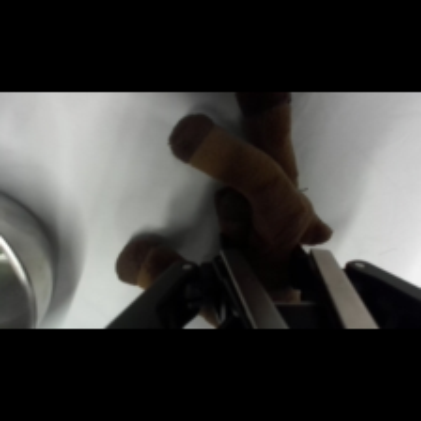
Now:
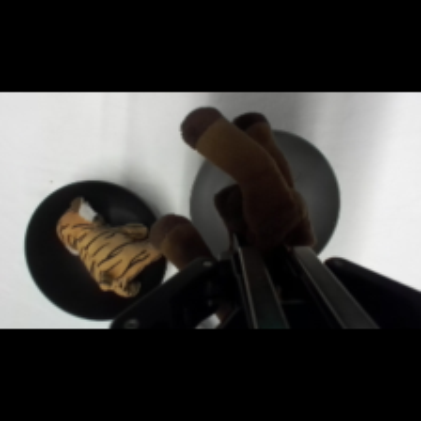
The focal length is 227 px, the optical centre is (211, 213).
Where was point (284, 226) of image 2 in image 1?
moved
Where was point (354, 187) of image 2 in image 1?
out of view
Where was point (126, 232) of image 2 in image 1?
out of view
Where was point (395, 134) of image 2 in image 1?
out of view
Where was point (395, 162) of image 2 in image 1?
out of view
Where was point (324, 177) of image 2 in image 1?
out of view
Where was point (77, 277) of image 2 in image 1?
out of view
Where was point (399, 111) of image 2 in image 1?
out of view
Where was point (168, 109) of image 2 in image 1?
out of view
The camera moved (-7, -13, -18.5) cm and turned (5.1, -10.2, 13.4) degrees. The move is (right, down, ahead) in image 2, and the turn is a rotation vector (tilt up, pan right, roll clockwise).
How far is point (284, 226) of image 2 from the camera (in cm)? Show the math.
Match in image 1: it moved, so can't triangulate
Depth ≈ 12.4 cm
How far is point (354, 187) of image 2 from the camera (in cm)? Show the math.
Match in image 1: out of view, so can't triangulate
Depth ≈ 32.1 cm
